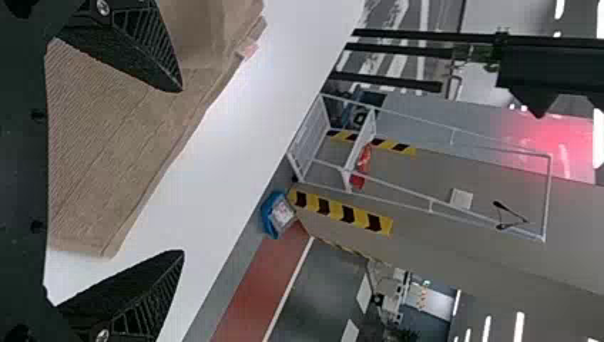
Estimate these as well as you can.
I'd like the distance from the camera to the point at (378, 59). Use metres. 3.48
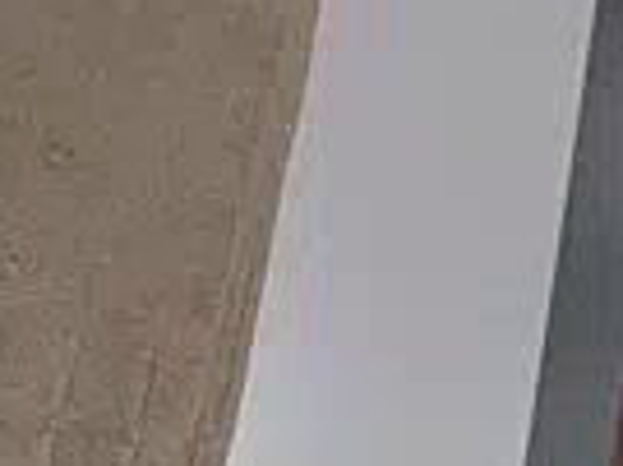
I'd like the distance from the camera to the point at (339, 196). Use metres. 0.42
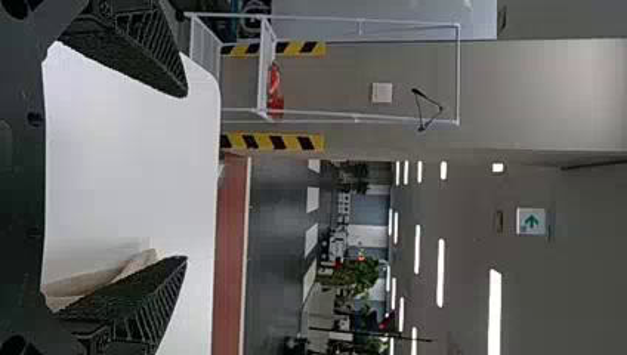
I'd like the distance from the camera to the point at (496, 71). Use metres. 1.96
